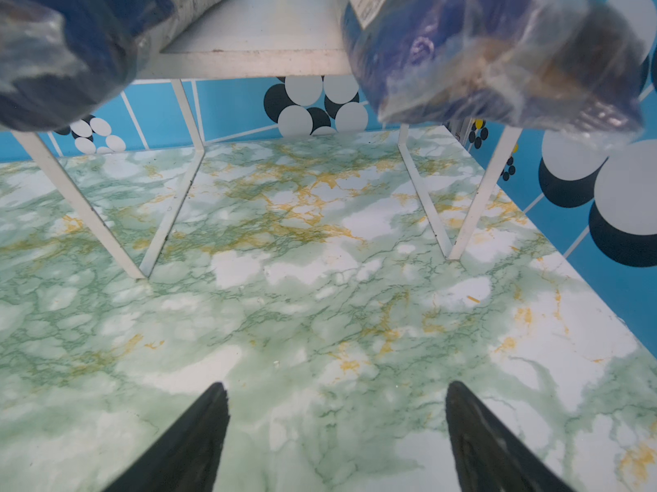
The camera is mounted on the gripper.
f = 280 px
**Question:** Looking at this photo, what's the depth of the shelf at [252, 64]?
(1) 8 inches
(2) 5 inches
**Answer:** (2) 5 inches

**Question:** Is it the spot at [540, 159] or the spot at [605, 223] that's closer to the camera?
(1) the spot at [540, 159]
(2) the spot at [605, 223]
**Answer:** (2) the spot at [605, 223]

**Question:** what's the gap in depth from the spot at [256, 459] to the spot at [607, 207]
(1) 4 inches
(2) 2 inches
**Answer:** (1) 4 inches

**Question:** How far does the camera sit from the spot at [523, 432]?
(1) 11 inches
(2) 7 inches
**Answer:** (2) 7 inches

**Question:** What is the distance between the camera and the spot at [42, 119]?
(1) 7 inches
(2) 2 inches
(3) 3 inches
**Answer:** (3) 3 inches

